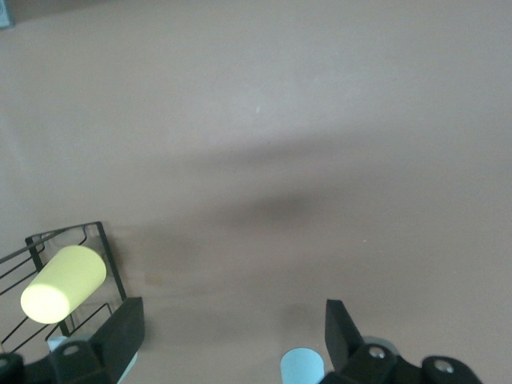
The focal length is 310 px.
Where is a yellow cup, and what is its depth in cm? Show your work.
Pixel: (75, 272)
Edge pixels: (44, 266), (81, 303)
Size in the image = √((81 − 44)² + (303 − 266)²) = 52 px
True size ≈ 6.6 cm
Depth = focal length × true size ÷ size in the image = 310 × 6.6 ÷ 52 = 39.3 cm
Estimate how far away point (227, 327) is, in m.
0.536
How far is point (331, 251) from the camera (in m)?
0.494
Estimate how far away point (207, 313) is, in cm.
53.2
